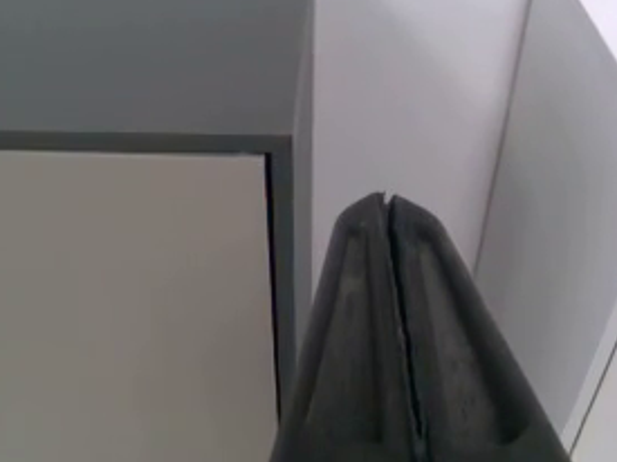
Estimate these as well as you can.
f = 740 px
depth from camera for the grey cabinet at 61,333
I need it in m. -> 0.395 m.
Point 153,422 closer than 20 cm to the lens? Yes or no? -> no
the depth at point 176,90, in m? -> It's about 0.344 m away.
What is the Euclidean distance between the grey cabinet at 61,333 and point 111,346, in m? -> Around 0.026 m, point to point.
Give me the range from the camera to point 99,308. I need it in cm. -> 37.9 cm, roughly.
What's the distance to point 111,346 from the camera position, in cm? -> Estimated at 39.9 cm.
